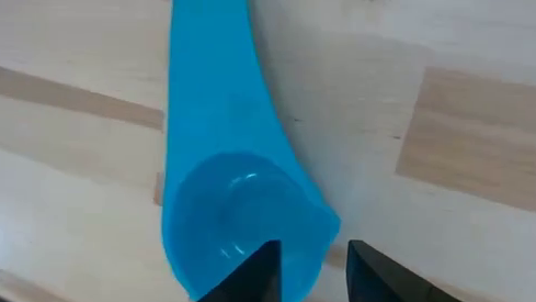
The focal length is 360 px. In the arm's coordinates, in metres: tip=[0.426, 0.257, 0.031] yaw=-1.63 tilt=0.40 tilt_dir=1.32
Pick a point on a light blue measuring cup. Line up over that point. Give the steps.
Light blue measuring cup: at (223, 204)
Spot straight below the gripper: (334, 232)
Error right in the image: about -0.044 m
Error up in the image: about 0.005 m
Image right, in the arm's axes = (cos(yaw), sin(yaw)) = (cos(-1.63), sin(-1.63)) = (-0.059, -0.998)
Image up, in the arm's axes = (-sin(yaw), cos(yaw)) = (0.998, -0.059)
Move = error right * image right + error up * image up = -0.044 * (-0.059, -0.998) + 0.005 * (0.998, -0.059) = (0.008, 0.044) m
New position = tip + move = (0.426, 0.257) + (0.008, 0.044) = (0.434, 0.301) m
Length of the move = sqrt(0.008^2 + 0.044^2) = 0.045 m
Lined up already (within 0.02 m)? 0.045 >= 0.02, so no
